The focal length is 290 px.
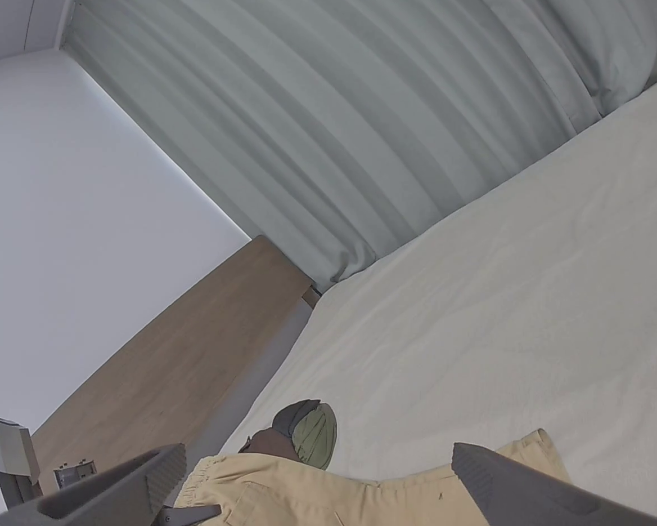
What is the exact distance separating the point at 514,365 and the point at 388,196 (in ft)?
3.181

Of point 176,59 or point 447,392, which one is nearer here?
point 447,392

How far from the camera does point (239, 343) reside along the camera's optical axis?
1.140 meters

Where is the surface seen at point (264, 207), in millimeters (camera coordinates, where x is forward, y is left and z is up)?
(1451, 321, 282)

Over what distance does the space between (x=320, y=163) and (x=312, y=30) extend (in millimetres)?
548

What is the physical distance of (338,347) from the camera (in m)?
0.868

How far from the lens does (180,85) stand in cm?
126.4

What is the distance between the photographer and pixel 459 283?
0.674 m

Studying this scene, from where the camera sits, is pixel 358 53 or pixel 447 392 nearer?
pixel 447 392

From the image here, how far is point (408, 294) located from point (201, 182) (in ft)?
4.062

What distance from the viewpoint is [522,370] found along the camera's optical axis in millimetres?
347

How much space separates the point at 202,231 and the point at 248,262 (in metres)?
0.297

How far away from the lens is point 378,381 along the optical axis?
1.912ft

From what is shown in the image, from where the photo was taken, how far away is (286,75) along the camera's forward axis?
110.7 centimetres

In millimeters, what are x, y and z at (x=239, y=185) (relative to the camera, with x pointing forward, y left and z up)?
(1429, 442, 398)

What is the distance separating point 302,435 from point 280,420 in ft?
0.351

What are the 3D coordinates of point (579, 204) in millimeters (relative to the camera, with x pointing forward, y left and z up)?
(532, -557, 145)

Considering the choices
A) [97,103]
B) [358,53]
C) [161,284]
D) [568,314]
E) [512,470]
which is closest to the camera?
[512,470]

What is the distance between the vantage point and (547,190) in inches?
27.55

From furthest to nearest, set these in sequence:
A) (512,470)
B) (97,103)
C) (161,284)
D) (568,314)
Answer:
1. (97,103)
2. (161,284)
3. (568,314)
4. (512,470)

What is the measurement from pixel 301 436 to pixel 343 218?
1039mm

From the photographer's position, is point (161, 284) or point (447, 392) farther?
point (161, 284)

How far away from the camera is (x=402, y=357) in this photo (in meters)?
0.594
